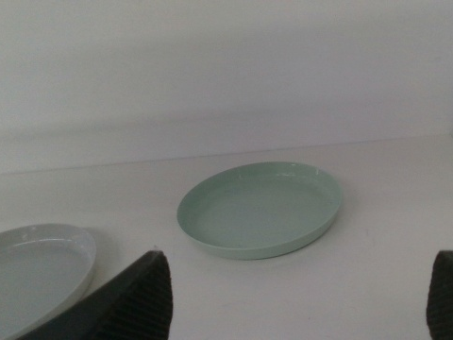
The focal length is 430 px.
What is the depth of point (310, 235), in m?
0.41
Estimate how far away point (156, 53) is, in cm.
58.3
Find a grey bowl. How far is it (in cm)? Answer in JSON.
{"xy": [27, 269], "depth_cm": 43.5}
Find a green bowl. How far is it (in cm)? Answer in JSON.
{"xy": [260, 208], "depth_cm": 48.9}
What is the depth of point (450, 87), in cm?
59.1
